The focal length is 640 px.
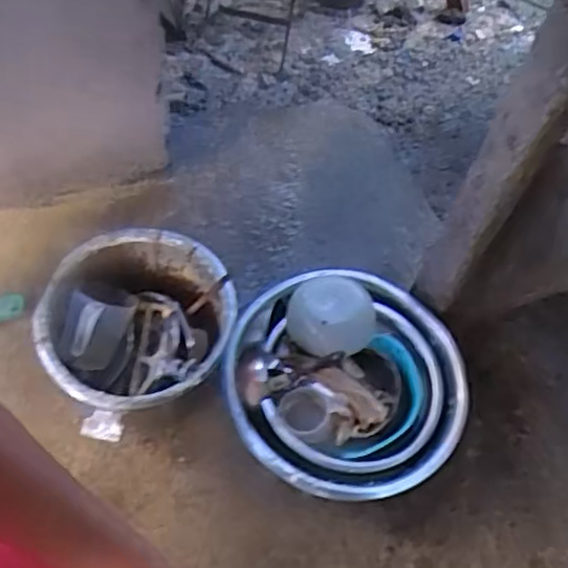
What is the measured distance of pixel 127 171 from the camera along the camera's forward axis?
167.4 cm

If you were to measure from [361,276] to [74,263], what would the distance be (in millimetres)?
607

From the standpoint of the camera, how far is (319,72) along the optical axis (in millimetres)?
2073

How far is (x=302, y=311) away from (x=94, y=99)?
0.775m

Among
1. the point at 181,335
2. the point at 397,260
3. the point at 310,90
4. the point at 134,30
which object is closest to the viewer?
the point at 181,335

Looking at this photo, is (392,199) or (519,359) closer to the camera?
(519,359)

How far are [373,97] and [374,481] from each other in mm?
1257

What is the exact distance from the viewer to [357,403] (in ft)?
4.081

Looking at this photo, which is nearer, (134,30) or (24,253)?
(134,30)

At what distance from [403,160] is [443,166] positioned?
0.393 ft

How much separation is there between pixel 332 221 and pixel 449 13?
118.0 centimetres

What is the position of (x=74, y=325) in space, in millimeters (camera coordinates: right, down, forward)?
(-379, 72, 1162)

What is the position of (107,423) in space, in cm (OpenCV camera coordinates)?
(-30.3, 23.3, 112.3)

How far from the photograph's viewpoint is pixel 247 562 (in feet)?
4.023

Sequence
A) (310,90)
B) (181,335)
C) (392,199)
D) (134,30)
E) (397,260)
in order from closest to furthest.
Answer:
(181,335), (134,30), (397,260), (392,199), (310,90)

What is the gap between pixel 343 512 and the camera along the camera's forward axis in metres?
1.295

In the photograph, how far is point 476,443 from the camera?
138.3cm

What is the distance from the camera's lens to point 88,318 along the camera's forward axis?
3.823ft

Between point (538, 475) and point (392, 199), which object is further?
point (392, 199)

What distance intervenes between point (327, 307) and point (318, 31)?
1.364 metres

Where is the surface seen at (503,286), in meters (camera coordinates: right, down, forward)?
(0.460, 0.000, 1.373)

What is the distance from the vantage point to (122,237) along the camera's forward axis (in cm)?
123.9

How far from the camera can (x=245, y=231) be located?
5.395ft
